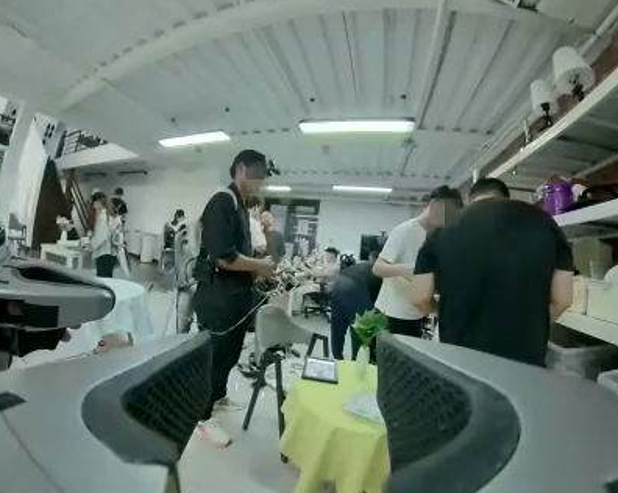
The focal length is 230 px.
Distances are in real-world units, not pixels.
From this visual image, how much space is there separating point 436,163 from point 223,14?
13.132 ft

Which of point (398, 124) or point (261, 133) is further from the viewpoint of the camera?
point (261, 133)

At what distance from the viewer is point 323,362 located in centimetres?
109.5

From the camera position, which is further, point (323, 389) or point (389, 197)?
point (389, 197)

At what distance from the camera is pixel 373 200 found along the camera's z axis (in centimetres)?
497.0

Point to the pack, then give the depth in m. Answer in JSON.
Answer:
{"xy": [365, 409], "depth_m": 0.737}

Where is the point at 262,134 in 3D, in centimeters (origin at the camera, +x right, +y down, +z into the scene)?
(-73.6, -180.1, 346.5)

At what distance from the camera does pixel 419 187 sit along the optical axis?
475.6 centimetres

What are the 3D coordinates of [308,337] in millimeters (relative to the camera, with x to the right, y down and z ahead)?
(-2, 657, 1642)

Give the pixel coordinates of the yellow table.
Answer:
[339,443]

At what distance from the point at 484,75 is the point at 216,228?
2.67 metres

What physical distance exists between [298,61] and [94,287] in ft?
8.09

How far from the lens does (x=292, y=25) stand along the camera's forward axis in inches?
54.96

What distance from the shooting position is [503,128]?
85.38 inches

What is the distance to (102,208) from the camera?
8.425ft

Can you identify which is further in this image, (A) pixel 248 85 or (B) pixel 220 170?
(B) pixel 220 170

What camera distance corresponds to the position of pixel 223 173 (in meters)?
4.31

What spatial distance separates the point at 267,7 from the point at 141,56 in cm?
138.4

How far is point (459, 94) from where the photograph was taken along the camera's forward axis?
77.47 inches
